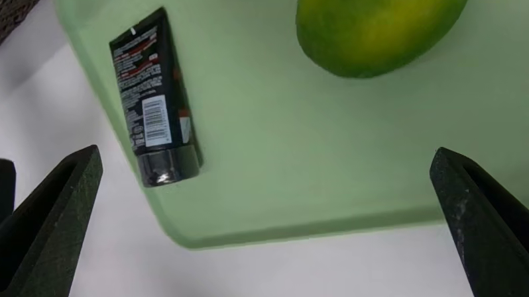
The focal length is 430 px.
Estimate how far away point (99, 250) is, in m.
0.55
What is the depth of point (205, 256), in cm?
41.9
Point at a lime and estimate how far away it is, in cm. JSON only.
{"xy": [384, 2], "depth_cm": 17.1}
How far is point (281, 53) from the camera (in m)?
0.28
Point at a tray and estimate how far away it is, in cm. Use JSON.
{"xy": [296, 217], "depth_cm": 32.6}
